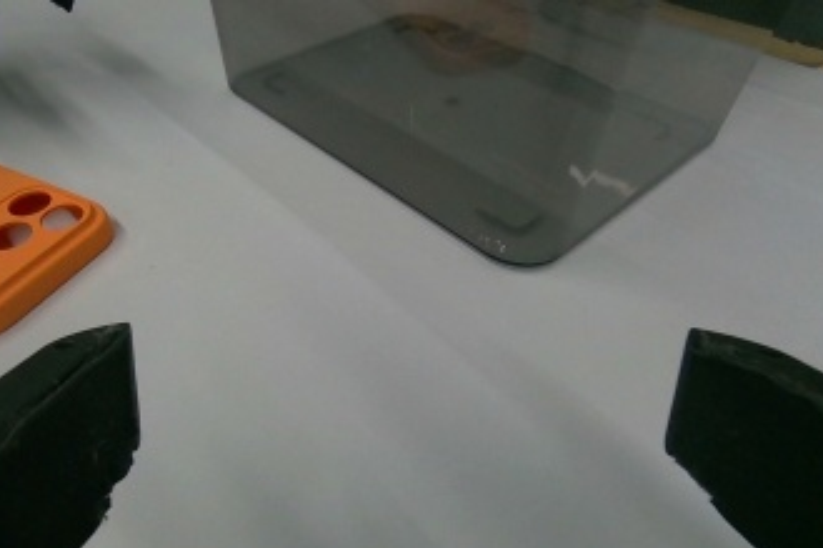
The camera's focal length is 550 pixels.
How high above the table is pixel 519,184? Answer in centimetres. It's 3.6 centimetres up.
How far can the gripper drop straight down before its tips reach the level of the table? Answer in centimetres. I'd estimate 6.2 centimetres.
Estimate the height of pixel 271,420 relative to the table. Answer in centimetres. It's 0.0 centimetres up.
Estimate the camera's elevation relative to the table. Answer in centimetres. The camera is at 14.9 centimetres.
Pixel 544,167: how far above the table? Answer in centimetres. Its height is 4.5 centimetres.
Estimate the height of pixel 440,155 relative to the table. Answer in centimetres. It's 3.2 centimetres up.
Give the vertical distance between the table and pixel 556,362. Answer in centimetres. Its height is 0.0 centimetres.
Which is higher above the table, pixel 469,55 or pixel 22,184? It's pixel 469,55.
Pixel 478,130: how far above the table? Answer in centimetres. It's 4.8 centimetres up.
